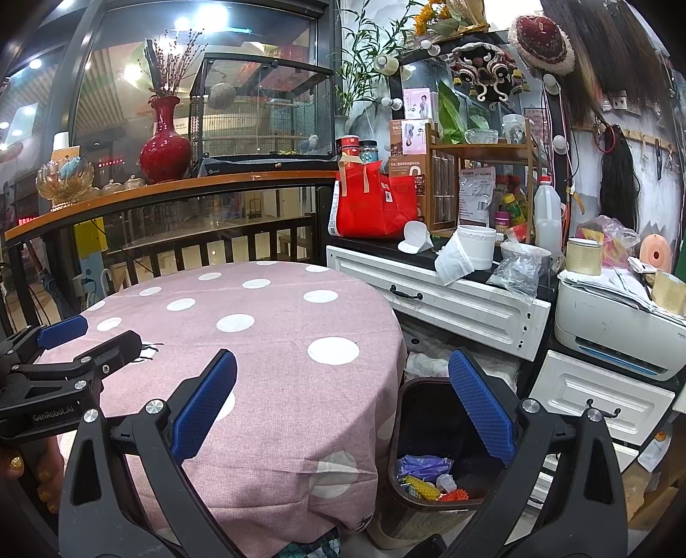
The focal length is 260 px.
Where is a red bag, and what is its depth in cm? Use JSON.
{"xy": [373, 205], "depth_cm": 82.5}
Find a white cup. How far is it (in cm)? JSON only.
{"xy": [471, 253], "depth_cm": 56.6}
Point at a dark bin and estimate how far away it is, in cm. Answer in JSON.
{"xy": [424, 411], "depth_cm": 52.8}
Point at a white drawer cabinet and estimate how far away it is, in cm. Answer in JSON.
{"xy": [454, 301], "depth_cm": 62.1}
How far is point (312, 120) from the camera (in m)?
1.064
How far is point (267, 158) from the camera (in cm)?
87.3
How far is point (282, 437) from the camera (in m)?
0.213
